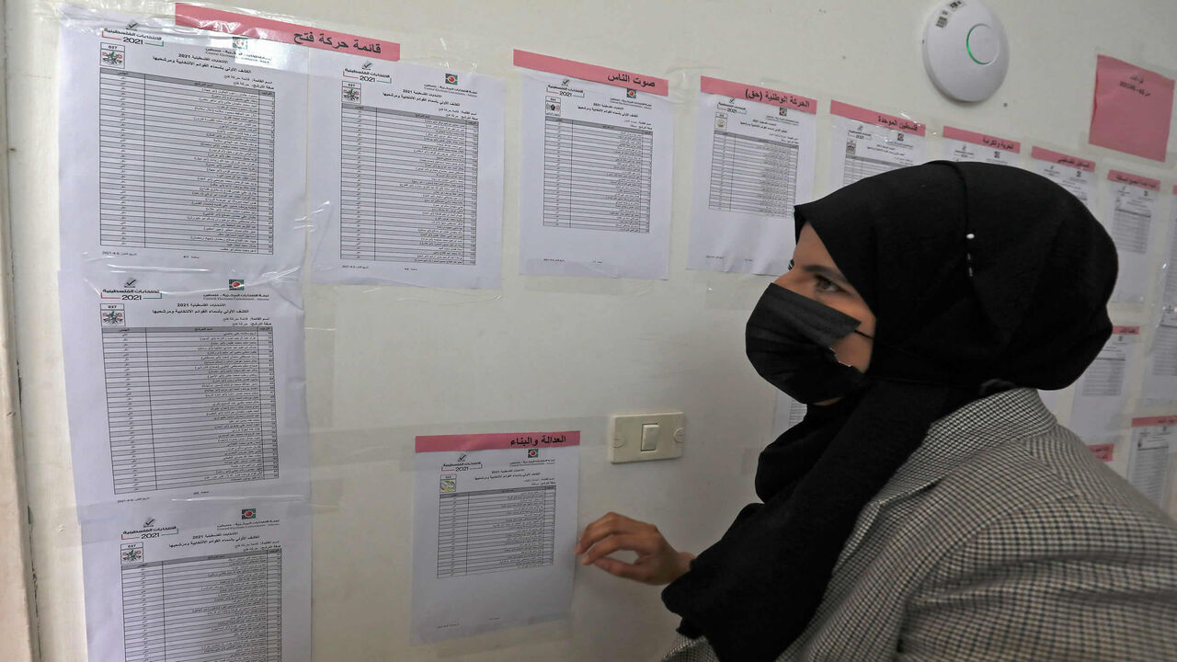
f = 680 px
[request] What's the distance from my viewpoint to the pink header banner at (x=497, y=440)?
[A] 1329 mm
[B] 796 mm
[reply] [B]
[request] Of the white paper sheet at (x=180, y=146) and the point at (x=873, y=8), which is a longer way from the camera?
[A] the white paper sheet at (x=180, y=146)
[B] the point at (x=873, y=8)
[reply] [B]
[request] Estimate the camera's range to the white light switch plate.
[A] 1776 mm
[B] 3707 mm
[C] 408 mm
[D] 851 mm
[reply] [D]
[request] Say how far the black face mask at (x=801, y=347) is from the candidate name list at (x=186, y=165).
[A] 922 mm
[B] 624 mm
[reply] [B]
[request] How far does the black face mask lie from the point of view of this shot?
[A] 668 mm
[B] 439 mm
[C] 1015 mm
[D] 289 mm
[reply] [A]
[request] Pick the nearer of the point at (x=714, y=350) and the point at (x=295, y=385).
[A] the point at (x=714, y=350)
[B] the point at (x=295, y=385)
[reply] [B]
[request] Report the depth value at the candidate name list at (x=186, y=165).
[A] 2927 mm
[B] 312 mm
[C] 1388 mm
[D] 658 mm
[reply] [D]
